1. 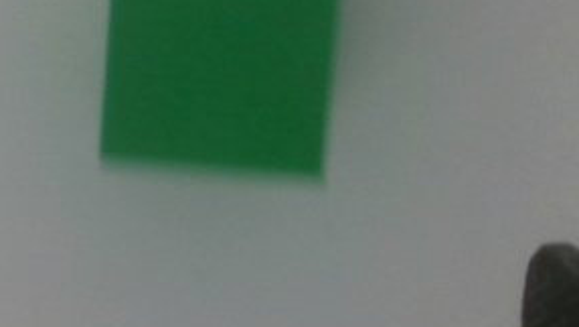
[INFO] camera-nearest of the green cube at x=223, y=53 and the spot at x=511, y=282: The green cube at x=223, y=53.
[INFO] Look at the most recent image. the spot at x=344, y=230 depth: 10in.
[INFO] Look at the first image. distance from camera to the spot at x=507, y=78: 10in.
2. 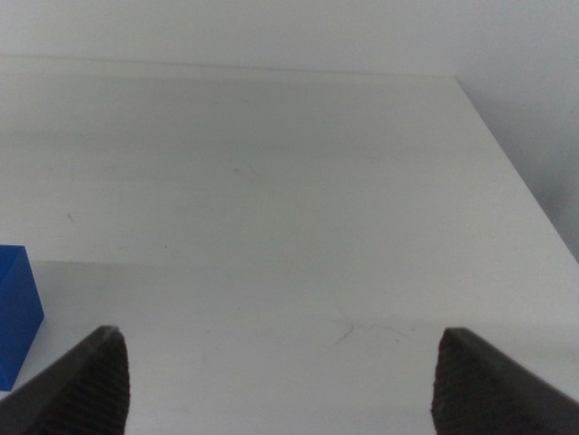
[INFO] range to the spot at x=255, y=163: 18in.
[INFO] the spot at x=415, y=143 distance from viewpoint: 20in.
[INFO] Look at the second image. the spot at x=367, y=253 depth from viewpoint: 14in.
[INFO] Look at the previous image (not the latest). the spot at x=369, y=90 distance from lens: 10in.
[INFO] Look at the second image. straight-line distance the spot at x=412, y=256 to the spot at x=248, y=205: 5in.
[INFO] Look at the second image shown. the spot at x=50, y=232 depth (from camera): 14in.
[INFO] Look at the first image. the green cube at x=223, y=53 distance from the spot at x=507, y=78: 4in.
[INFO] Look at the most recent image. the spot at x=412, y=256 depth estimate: 15in.
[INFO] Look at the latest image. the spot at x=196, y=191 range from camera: 16in.
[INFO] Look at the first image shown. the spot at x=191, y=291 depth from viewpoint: 10in.
